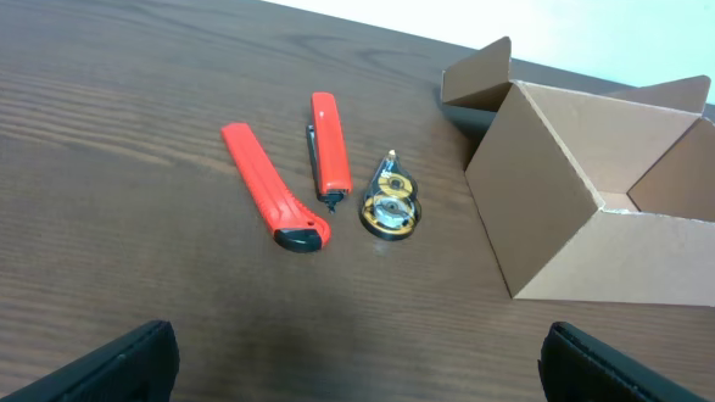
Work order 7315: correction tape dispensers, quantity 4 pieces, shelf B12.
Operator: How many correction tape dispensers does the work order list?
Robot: The work order lists 4 pieces.
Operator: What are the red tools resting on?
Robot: A dark wooden table.
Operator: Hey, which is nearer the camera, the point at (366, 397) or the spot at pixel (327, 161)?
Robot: the point at (366, 397)
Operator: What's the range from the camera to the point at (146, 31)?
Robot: 0.425 m
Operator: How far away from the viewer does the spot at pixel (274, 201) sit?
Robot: 0.278 m
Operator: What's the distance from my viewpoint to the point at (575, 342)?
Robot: 0.082 m
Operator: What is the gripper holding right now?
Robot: Nothing.
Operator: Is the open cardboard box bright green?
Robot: No, it's brown or tan.
